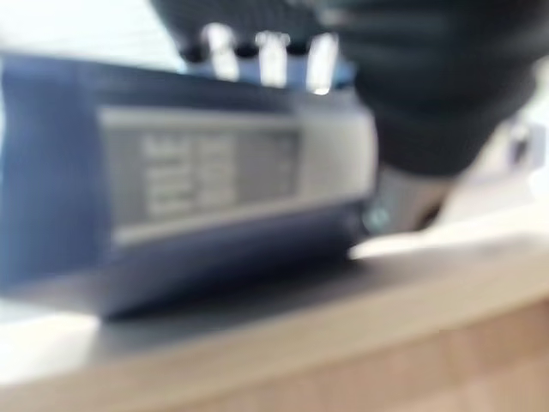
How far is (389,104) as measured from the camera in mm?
59

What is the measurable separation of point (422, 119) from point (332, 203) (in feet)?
0.096

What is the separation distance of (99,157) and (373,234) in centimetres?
8.5

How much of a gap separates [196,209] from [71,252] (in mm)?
34

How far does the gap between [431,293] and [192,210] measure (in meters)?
0.096

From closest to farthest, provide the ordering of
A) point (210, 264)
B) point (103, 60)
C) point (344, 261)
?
point (103, 60), point (210, 264), point (344, 261)

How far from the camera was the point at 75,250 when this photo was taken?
71mm

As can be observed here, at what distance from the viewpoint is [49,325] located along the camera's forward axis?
11.2cm

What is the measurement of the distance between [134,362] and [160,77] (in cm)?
8.8

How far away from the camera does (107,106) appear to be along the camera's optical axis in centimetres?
6.0

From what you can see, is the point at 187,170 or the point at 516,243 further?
the point at 516,243

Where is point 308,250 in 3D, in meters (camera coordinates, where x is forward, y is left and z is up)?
(0.095, -0.010, -0.010)

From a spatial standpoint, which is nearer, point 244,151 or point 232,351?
point 244,151

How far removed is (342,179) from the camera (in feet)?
0.249

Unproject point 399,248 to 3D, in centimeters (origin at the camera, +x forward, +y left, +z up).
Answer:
(13.5, -6.0, -1.3)

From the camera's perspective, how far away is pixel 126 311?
9.8 centimetres

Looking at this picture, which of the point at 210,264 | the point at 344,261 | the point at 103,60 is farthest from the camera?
the point at 344,261

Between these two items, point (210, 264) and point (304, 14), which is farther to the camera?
point (210, 264)

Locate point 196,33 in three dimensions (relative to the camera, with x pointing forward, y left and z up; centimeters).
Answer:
(7.6, 2.4, 5.4)

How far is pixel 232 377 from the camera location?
0.332 feet

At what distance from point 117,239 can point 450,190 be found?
96 mm

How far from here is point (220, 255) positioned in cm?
8.2

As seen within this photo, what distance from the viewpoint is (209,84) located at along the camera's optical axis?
0.065m
